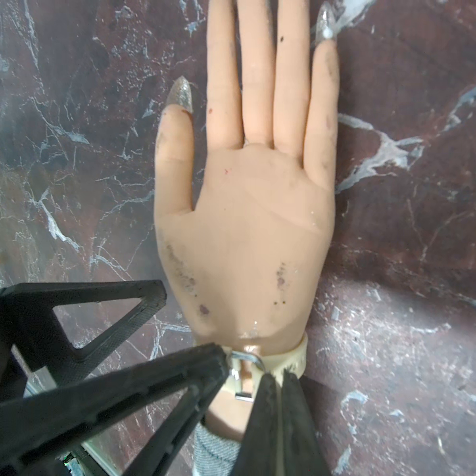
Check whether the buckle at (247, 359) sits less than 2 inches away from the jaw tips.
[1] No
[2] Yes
2

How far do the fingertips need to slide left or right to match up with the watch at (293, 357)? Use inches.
0.3 inches to the right

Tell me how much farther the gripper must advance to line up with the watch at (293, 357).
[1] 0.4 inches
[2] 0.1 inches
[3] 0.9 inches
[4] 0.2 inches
3

